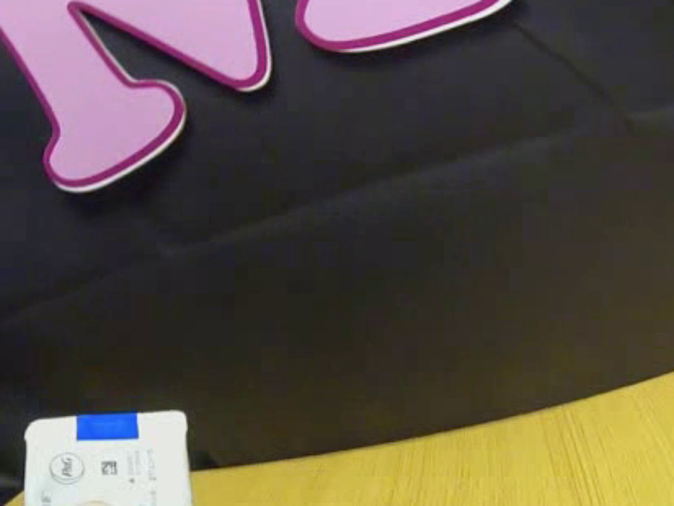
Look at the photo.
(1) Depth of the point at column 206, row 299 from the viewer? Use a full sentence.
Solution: The depth of the point at column 206, row 299 is 38.6cm.
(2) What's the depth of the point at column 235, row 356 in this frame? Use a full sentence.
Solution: The point at column 235, row 356 appears at a camera distance of 40.4cm.
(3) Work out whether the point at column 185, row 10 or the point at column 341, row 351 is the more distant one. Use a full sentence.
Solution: Of the pair the point at column 185, row 10 and the point at column 341, row 351, the one farther out is the point at column 341, row 351.
